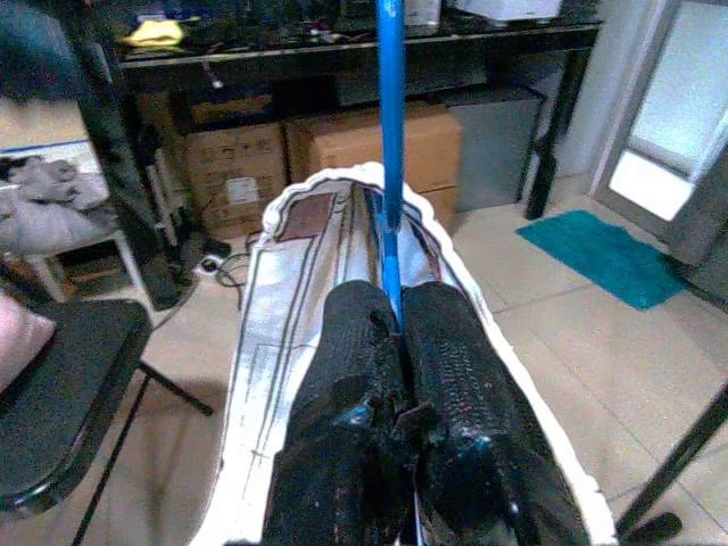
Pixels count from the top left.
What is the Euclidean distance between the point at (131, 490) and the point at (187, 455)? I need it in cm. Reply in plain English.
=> The distance of the point at (131, 490) from the point at (187, 455) is about 11.5 cm.
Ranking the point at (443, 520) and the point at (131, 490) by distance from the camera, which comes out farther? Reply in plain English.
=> Out of the point at (443, 520) and the point at (131, 490), the one further from the camera is the point at (131, 490).
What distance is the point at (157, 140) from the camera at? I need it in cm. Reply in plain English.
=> The point at (157, 140) appears at a camera distance of 124.9 cm.
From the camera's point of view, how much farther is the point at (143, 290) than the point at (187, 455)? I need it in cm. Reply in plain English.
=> The depth of the point at (143, 290) exceeds that of the point at (187, 455) by 32.6 cm.
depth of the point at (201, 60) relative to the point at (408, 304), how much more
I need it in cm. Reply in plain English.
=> Compared with the point at (408, 304), the point at (201, 60) is farther from the lens by 89.1 cm.
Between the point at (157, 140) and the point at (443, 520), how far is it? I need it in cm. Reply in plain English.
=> The direct distance between the point at (443, 520) and the point at (157, 140) works out to 137.1 cm.
